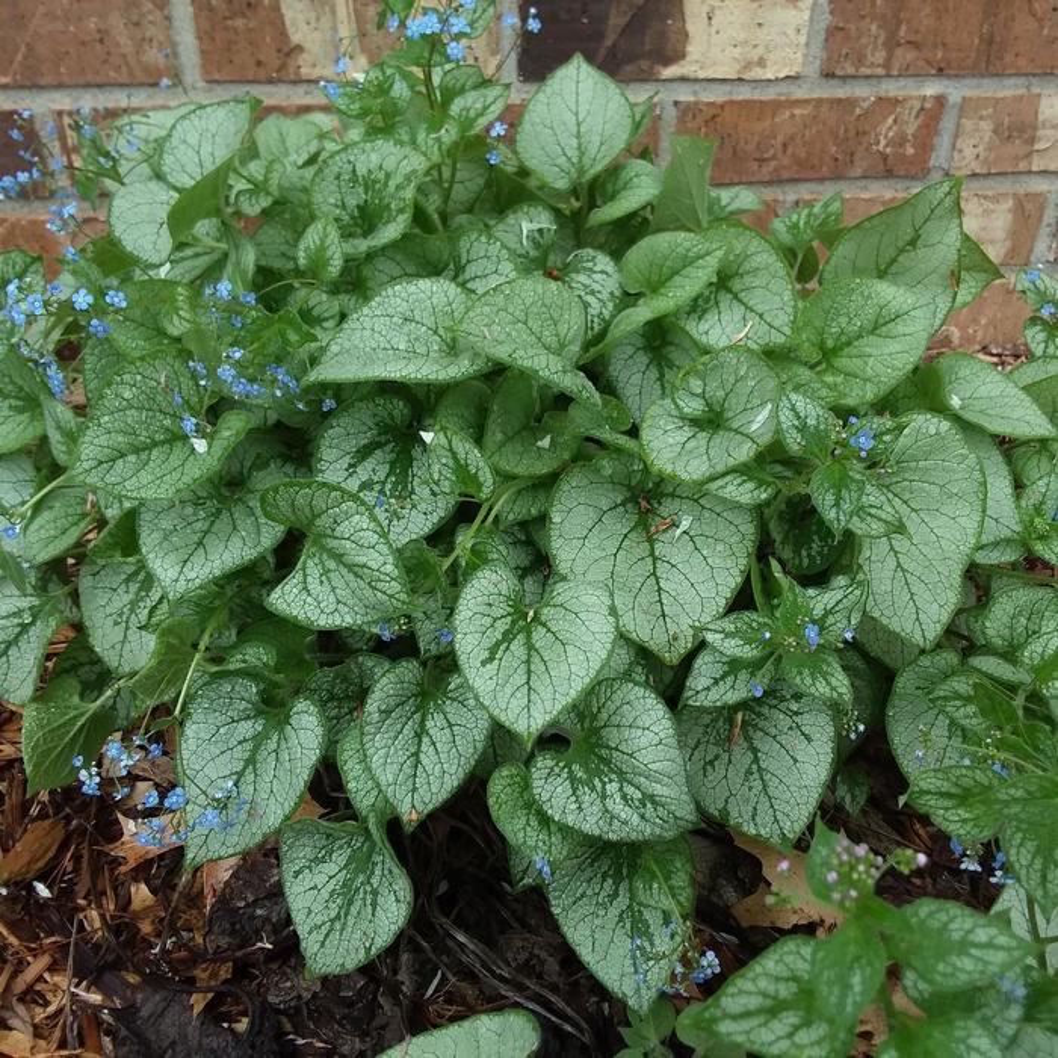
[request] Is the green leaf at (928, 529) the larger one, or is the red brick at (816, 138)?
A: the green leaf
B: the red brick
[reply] B: the red brick
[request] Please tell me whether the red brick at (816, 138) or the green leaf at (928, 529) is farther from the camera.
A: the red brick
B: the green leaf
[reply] A: the red brick
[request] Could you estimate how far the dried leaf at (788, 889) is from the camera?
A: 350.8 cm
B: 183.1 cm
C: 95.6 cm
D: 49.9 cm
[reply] C: 95.6 cm
